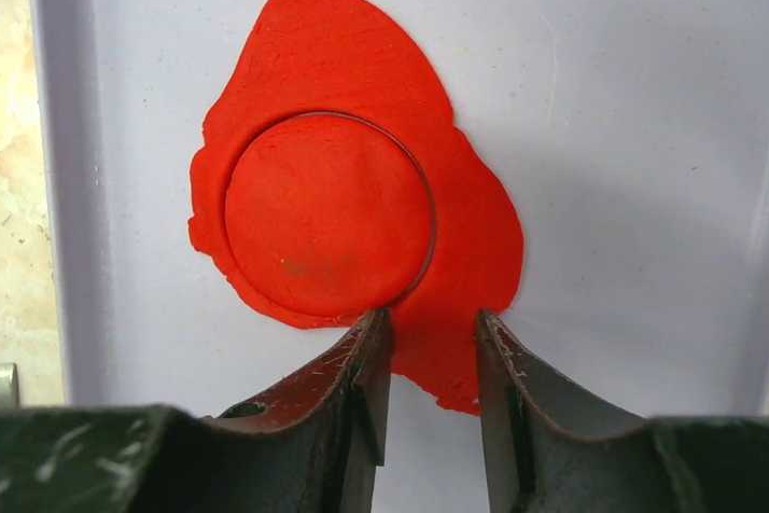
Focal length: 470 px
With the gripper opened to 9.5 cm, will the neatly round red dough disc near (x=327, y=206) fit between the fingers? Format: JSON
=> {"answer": true}
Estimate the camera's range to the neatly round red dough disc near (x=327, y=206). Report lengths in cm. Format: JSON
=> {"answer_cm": 14.2}
